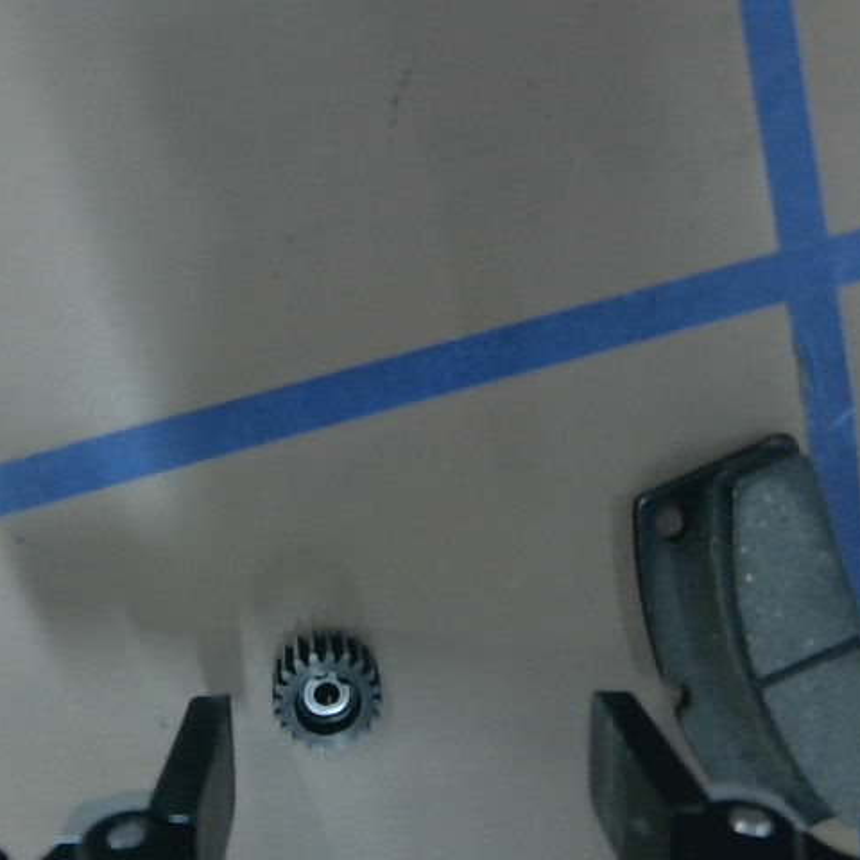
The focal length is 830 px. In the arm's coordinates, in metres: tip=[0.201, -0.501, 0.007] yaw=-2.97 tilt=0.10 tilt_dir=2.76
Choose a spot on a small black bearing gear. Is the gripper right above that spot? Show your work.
Small black bearing gear: pixel (326, 679)
Spot straight below the gripper: (399, 695)
Error right in the image ≈ -0.016 m
Error up in the image ≈ 0.009 m
Image right, in the arm's axes = (cos(yaw), sin(yaw)) = (cos(-2.97), sin(-2.97)) = (-0.985, -0.171)
Image up, in the arm's axes = (-sin(yaw), cos(yaw)) = (0.171, -0.985)
Move = error right · image right + error up · image up = -0.016 · (-0.985, -0.171) + 0.009 · (0.171, -0.985) = (0.017, -0.006) m
Target = tip + move = (0.201, -0.501) + (0.017, -0.006) = (0.218, -0.507) m
Length of the move = √(0.017² + (-0.006)²) = 0.018 m
Lined up (within 0.02 m)? 0.018 < 0.02, so yes
